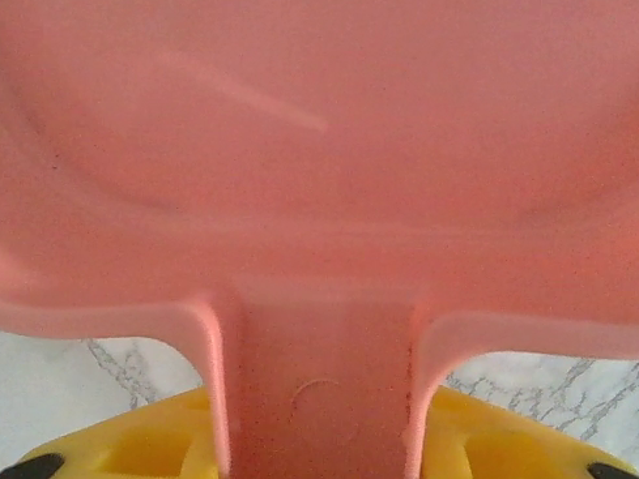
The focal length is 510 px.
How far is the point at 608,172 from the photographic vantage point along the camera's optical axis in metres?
0.092

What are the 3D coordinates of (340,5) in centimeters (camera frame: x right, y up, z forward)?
(0.4, 4.0, 8.7)

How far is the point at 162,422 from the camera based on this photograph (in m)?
0.073

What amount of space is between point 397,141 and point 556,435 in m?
0.054

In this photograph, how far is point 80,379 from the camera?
0.143 meters

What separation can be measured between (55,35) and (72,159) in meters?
0.022

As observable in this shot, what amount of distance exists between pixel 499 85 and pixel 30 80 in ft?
0.276

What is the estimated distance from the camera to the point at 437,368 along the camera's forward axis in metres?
0.063

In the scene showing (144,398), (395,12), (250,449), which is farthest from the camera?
(144,398)

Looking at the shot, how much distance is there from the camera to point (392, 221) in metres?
0.096

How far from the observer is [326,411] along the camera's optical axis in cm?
6.6

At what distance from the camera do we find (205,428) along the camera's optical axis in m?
0.075

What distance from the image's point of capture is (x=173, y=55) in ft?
0.299

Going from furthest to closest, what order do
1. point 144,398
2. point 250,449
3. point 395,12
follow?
point 144,398, point 395,12, point 250,449

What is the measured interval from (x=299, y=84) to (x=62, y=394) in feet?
0.380

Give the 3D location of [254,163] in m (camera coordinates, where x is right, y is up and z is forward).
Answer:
(-0.012, 0.014, 0.095)

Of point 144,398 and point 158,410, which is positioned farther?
point 144,398

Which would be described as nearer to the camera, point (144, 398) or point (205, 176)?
point (205, 176)

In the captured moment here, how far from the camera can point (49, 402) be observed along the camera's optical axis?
0.487 feet

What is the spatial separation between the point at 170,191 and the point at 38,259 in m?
0.026

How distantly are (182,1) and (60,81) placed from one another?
0.027m

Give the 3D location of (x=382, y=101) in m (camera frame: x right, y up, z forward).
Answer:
(0.011, 0.025, 0.091)

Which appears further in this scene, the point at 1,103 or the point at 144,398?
the point at 144,398
